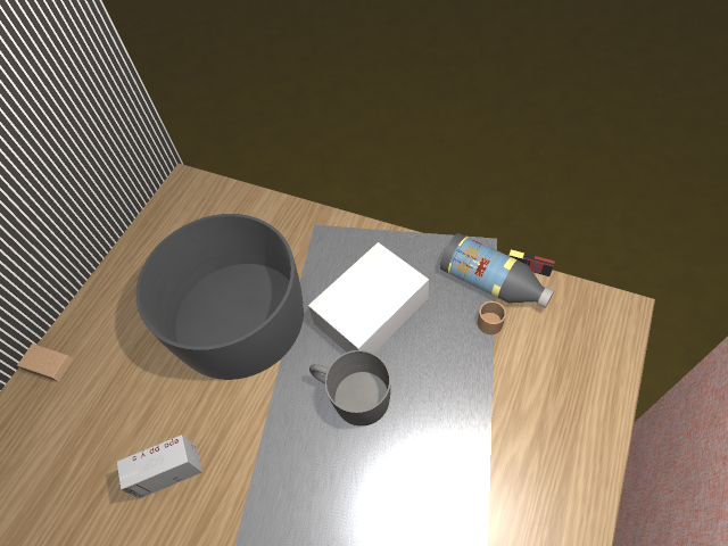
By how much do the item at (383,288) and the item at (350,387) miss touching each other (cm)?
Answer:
approximately 0.7cm
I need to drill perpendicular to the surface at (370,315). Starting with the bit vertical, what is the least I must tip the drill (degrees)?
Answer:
approximately 0°
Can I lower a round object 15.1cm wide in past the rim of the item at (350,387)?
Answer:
no
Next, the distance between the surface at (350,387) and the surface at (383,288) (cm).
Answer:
approximately 15.5cm
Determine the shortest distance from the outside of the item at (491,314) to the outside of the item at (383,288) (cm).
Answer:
approximately 8.5cm
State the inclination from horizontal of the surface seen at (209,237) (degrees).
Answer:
approximately 88°
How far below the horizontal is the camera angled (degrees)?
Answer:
approximately 57°
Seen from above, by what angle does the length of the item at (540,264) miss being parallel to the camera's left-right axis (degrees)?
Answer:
approximately 22°
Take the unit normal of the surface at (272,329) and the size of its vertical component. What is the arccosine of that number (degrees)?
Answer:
approximately 89°
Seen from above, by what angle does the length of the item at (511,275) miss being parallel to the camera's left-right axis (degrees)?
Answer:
approximately 34°
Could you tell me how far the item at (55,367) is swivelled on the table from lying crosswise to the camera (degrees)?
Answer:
approximately 19°
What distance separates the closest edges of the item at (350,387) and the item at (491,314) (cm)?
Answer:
approximately 16.8cm
